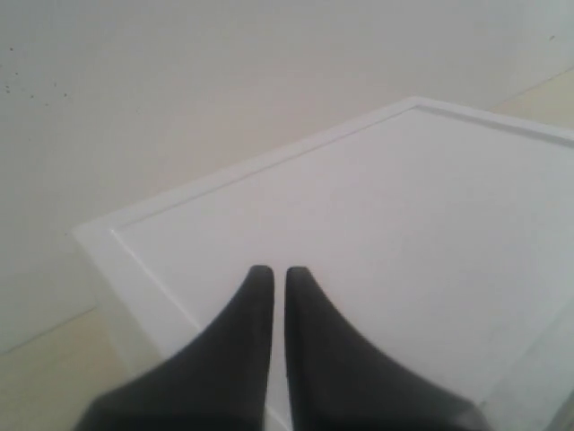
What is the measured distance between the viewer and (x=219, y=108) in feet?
1.71

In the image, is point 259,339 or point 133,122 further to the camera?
point 133,122

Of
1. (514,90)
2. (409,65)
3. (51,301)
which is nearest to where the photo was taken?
(51,301)

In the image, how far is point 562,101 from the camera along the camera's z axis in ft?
3.37

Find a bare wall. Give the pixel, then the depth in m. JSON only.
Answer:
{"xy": [180, 81], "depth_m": 0.475}

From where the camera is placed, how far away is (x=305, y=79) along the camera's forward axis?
58.7 cm

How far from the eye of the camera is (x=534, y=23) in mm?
933

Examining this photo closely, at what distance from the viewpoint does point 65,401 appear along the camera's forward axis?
431 mm

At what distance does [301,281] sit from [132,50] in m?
0.38

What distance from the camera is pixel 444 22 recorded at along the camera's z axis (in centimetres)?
72.5

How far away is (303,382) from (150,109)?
1.474 feet

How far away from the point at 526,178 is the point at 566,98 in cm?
87.8

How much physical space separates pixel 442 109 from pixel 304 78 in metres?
0.21

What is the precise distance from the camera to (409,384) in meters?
0.06

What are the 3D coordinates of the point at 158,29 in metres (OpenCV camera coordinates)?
(-0.121, -0.158, 0.423)

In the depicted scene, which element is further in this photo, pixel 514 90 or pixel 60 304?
pixel 514 90

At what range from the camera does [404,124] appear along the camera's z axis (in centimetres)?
43.7

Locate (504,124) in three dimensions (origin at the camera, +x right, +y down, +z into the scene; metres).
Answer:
(0.196, -0.064, 0.398)
